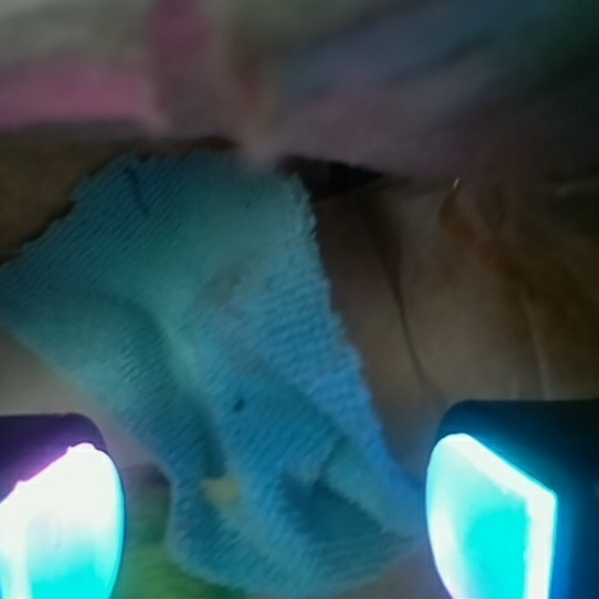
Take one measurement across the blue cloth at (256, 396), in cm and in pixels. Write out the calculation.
Real size ~ 12.0 cm
Edge pixels: (87, 178), (387, 564)
Size in pixels = sqrt((387 - 87)**2 + (564 - 178)**2) = 489 px
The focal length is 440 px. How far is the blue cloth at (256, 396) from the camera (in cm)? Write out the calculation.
Depth = focal length * real size / size in pixels = 440 * 12.0 / 489 = 10.8 cm
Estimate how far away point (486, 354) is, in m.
0.12
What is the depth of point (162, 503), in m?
0.10
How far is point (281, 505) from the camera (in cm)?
8.6
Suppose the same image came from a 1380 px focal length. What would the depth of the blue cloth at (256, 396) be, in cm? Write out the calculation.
Depth = focal length * real size / size in pixels = 1380 * 12.0 / 489 = 33.9 cm
